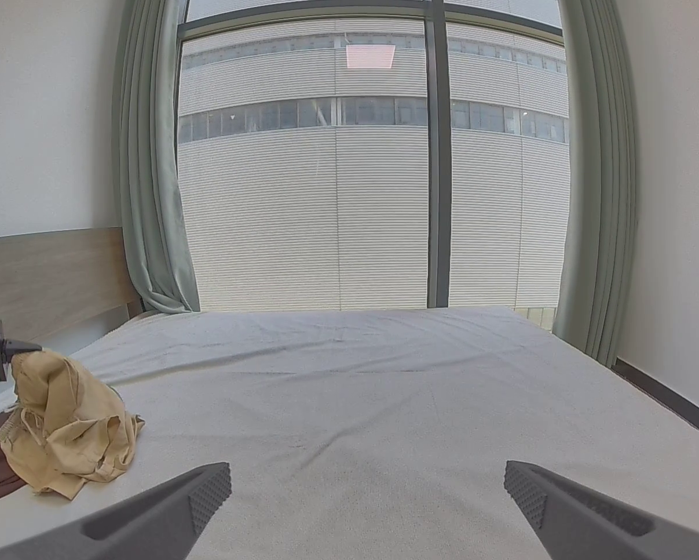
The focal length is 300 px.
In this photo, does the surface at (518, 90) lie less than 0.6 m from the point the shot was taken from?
No
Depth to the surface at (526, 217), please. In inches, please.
About 56.3 in
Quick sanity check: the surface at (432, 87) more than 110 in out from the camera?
No
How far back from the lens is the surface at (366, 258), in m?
About 1.579 m
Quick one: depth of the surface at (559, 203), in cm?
About 140.0 cm
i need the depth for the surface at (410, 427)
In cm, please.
About 54.1 cm
